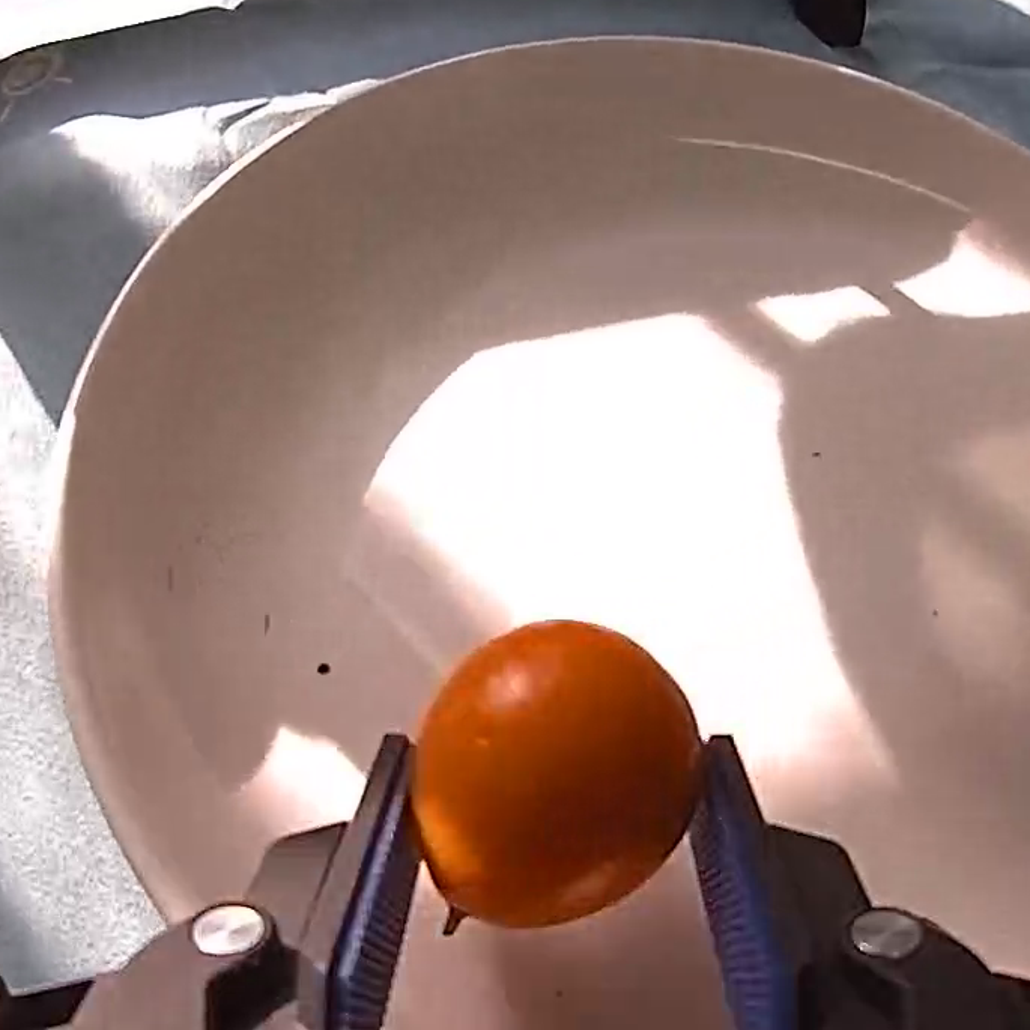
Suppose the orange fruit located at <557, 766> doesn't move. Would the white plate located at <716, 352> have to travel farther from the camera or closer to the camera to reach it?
closer
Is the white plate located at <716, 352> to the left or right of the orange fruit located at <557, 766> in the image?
right
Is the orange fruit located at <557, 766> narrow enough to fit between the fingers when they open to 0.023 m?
no
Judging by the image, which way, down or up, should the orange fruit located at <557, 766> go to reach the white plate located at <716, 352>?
up
